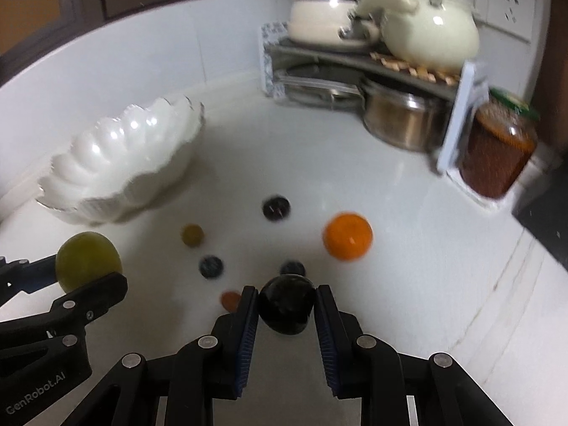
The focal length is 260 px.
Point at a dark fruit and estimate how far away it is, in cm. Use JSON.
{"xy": [285, 301], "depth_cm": 11.2}
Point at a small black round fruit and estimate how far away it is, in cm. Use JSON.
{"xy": [293, 267], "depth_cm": 22.2}
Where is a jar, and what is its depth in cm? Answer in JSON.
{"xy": [484, 175], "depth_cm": 27.1}
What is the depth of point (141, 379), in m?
0.055
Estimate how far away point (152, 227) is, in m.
0.276
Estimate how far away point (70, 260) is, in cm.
10.8
